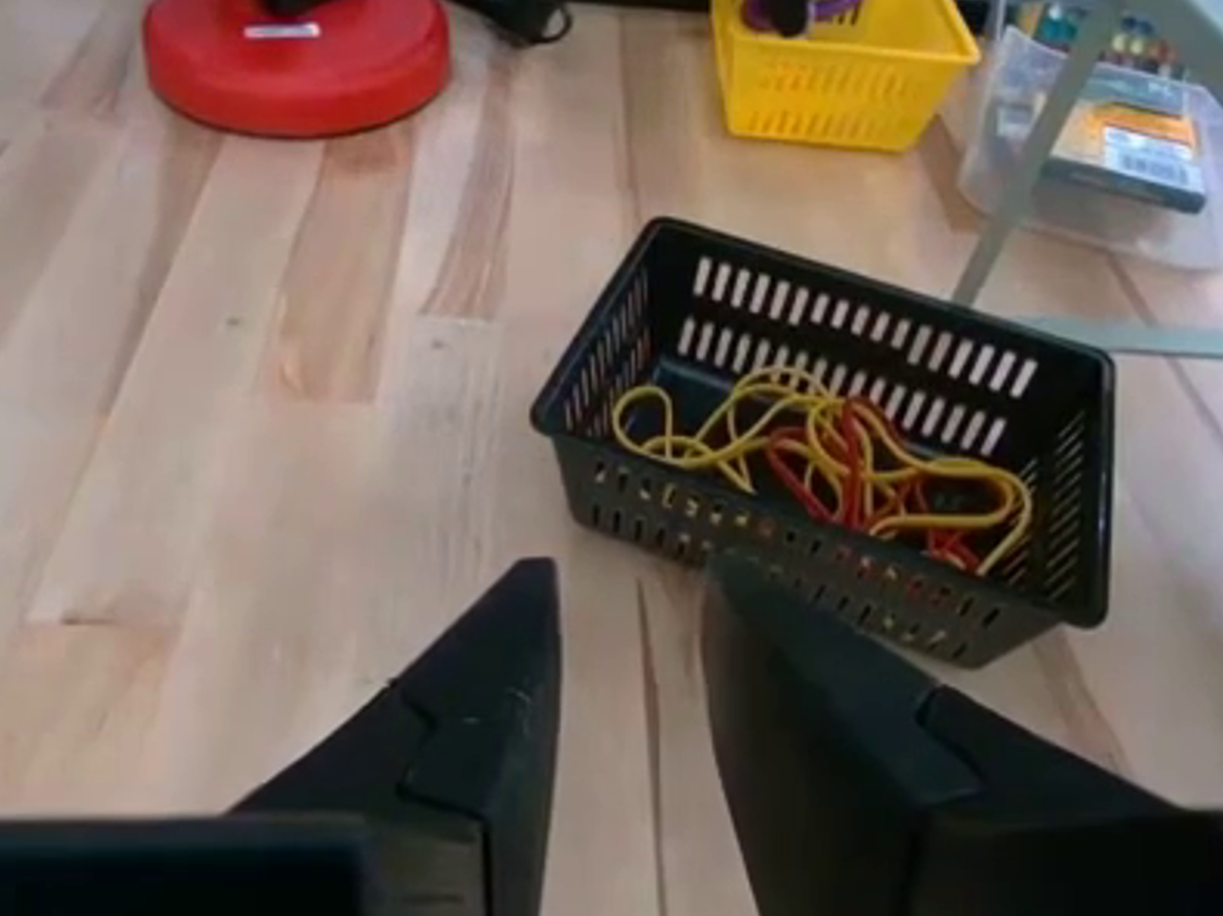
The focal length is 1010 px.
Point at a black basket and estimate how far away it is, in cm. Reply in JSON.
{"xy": [716, 307], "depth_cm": 35.1}
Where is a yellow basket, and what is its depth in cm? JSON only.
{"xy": [840, 88], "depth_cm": 45.6}
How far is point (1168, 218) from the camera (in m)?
0.430
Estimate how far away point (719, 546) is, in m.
0.293
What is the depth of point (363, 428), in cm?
34.0
